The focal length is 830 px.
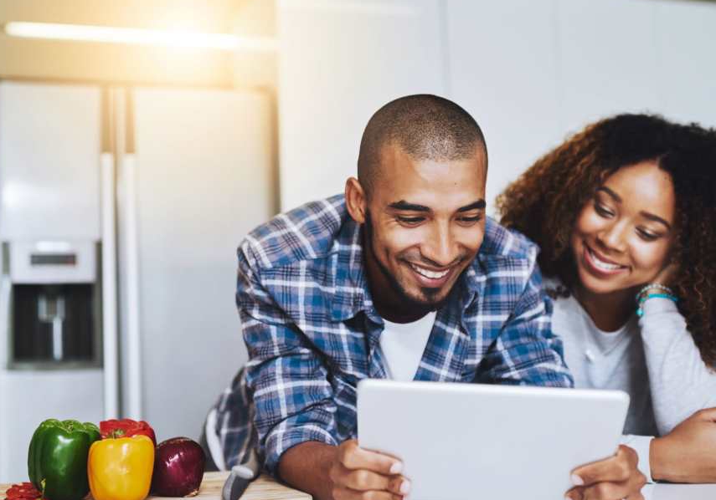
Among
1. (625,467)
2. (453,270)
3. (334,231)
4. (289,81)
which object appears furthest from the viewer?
(289,81)

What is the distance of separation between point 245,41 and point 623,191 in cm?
132

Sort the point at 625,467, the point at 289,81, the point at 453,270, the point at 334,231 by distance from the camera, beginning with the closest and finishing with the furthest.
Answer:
the point at 625,467
the point at 453,270
the point at 334,231
the point at 289,81

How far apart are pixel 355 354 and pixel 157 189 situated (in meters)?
1.20

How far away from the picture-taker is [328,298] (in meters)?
0.97

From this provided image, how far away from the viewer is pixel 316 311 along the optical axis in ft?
3.14

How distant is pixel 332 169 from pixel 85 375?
0.77 meters

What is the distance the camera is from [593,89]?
2161mm

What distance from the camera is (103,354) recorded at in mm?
1982

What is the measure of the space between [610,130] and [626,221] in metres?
0.21

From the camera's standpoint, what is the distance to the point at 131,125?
203 centimetres

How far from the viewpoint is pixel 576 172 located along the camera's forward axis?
1273 mm

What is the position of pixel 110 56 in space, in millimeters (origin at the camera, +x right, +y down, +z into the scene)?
(-755, -590, 2524)

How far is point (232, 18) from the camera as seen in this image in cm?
204

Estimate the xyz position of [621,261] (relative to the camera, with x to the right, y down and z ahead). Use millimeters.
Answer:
(368, 16, 1153)

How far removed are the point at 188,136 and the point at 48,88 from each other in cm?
35

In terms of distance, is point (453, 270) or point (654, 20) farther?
point (654, 20)

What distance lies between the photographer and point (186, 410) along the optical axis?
2009 mm

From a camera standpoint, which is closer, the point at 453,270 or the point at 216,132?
the point at 453,270

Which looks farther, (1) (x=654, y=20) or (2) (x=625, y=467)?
(1) (x=654, y=20)

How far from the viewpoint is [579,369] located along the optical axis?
1229 millimetres

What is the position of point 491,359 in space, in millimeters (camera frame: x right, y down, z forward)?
(166, 135, 1020)

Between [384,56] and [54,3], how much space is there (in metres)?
0.78
